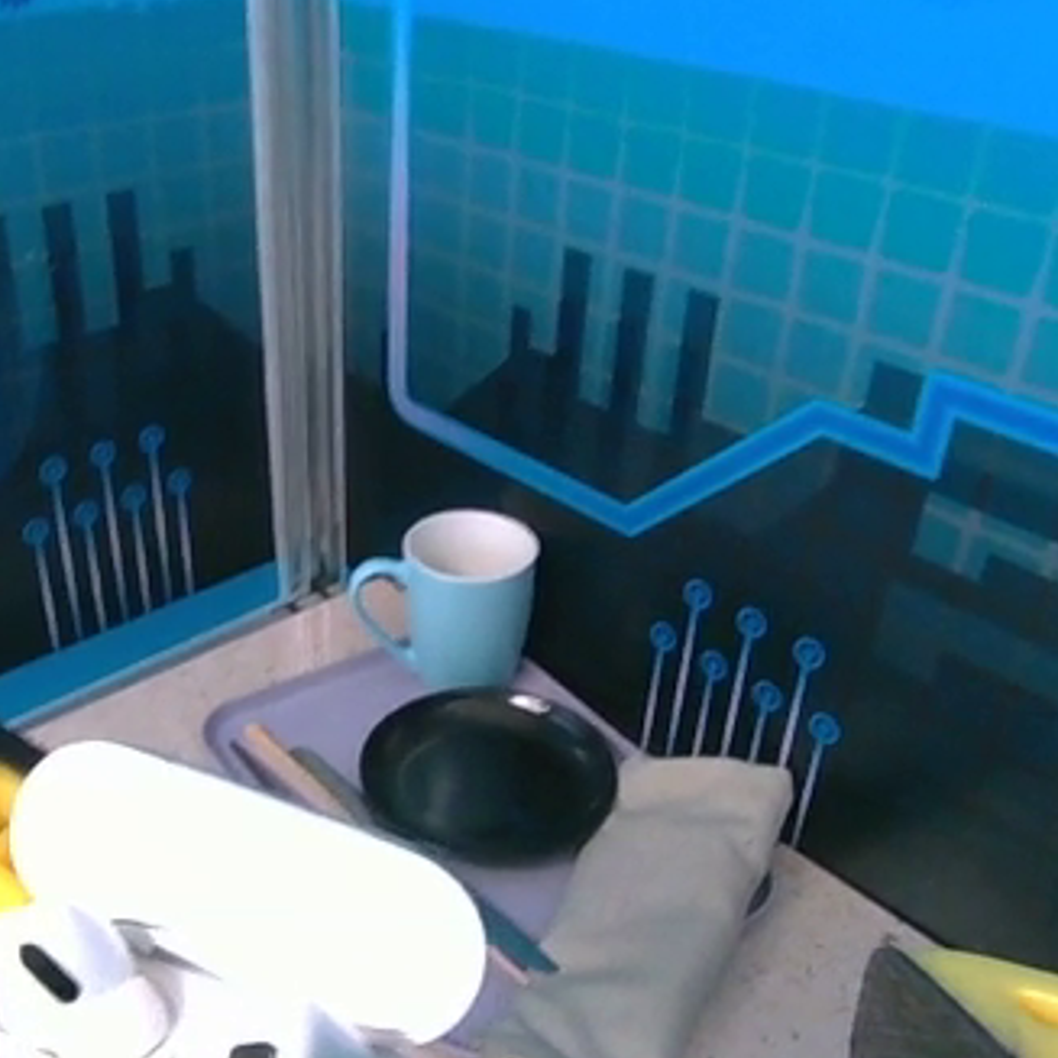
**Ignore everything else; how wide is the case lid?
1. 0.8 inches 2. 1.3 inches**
1.

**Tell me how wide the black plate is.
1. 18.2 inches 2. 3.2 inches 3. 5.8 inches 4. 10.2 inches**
3.

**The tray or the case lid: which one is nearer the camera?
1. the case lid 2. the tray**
1.

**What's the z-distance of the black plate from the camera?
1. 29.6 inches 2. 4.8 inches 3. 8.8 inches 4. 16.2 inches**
1.

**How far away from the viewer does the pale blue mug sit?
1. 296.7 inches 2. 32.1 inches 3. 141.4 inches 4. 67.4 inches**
2.

